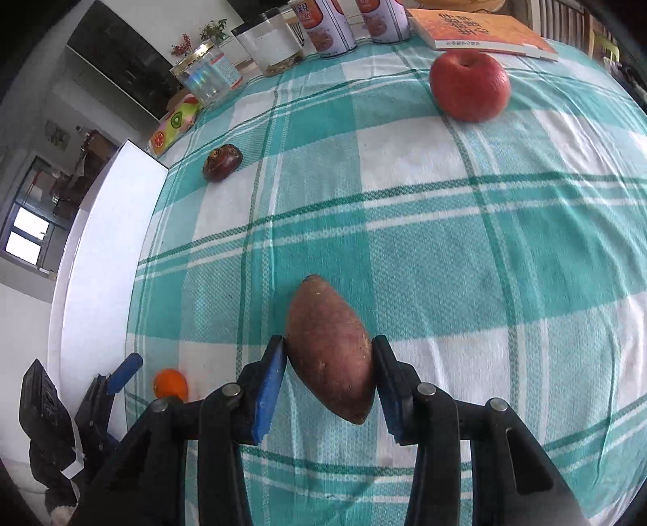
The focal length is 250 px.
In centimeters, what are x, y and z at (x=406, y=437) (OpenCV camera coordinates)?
(2.4, 4.9, 6.2)

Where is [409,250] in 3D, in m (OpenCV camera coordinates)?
(0.049, -0.017, 0.143)

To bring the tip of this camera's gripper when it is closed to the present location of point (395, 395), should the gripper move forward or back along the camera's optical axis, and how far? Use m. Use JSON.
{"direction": "back", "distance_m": 0.057}

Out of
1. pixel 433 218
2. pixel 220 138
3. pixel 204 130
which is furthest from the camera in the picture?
pixel 204 130

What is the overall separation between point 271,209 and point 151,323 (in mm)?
184

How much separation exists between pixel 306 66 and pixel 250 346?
0.389 meters

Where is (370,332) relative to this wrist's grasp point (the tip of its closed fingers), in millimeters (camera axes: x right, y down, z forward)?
(23, -6, 8)

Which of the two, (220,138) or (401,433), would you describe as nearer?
(401,433)

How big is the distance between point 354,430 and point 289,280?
0.105m

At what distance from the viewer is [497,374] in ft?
0.338

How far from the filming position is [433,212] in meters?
0.144

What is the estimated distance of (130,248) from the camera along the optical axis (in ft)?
0.863

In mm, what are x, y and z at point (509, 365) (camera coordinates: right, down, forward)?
(98, 47, 101)

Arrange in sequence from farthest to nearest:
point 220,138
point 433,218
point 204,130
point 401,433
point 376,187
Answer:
point 204,130, point 220,138, point 376,187, point 433,218, point 401,433

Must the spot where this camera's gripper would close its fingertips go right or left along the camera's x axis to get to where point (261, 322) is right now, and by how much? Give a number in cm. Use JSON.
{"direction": "left", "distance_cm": 4.6}

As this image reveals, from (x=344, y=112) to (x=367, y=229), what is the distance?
0.453ft

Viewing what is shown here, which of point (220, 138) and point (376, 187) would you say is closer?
point (376, 187)

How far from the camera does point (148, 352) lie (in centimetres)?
21.3

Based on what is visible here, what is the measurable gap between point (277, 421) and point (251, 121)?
1.072ft

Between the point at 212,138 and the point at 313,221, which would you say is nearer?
the point at 313,221

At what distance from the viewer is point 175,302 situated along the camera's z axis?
0.698 feet

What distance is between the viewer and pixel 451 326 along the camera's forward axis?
12.1 centimetres

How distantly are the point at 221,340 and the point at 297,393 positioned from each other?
7.5cm

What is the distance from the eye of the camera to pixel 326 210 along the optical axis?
17.2cm

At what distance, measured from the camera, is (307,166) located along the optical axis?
195 millimetres

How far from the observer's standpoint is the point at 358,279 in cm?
15.0

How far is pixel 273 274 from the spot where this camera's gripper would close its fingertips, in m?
0.071
